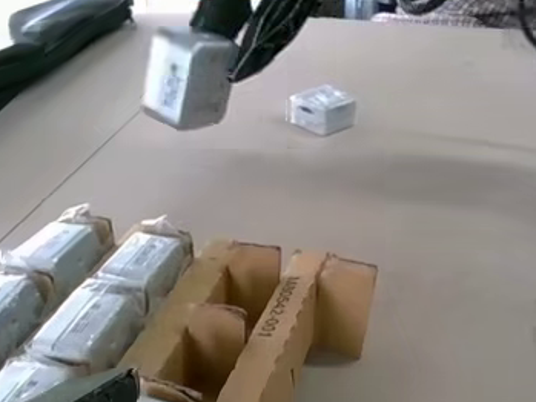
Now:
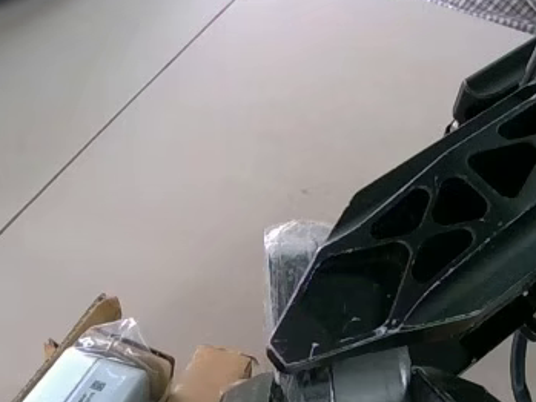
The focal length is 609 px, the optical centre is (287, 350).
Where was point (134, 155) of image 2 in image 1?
[122, 154]
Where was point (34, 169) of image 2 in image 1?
[56, 171]
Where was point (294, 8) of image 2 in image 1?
hidden
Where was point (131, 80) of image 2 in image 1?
[124, 113]
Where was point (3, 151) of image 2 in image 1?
[37, 164]
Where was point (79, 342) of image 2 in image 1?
[60, 222]
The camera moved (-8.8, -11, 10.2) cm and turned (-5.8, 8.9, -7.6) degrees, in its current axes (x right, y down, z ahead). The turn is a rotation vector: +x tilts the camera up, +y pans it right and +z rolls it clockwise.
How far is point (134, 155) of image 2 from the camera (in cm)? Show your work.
Match in image 1: (122, 154)
Lens distortion: small
Without the rotation = (122, 154) rotated by (5.8, -8.9, 7.6) degrees = (41, 41)
Parallax in y = 41 - 155 = -114 px
Pixels from centre = 41 - 350 = -309 px
Depth = (focal length * move down - pixels from centre * move ahead) / parallax = (609 * (-11) - (-309) * 10.2) / (-114) = (-6699 - (-3151.8)) / (-114) = -3547.2 / (-114) = 31.1 cm
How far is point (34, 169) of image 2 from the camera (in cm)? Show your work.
Match in image 1: (56, 171)
Lens distortion: small
Without the rotation = (56, 171) rotated by (5.8, -8.9, 7.6) degrees = (-38, 46)
Parallax in y = 46 - 169 = -123 px
Pixels from centre = 46 - 350 = -304 px
Depth = (focal length * move down - pixels from centre * move ahead) / parallax = (609 * (-11) - (-304) * 10.2) / (-123) = (-6699 - (-3100.8)) / (-123) = -3598.2 / (-123) = 29.3 cm
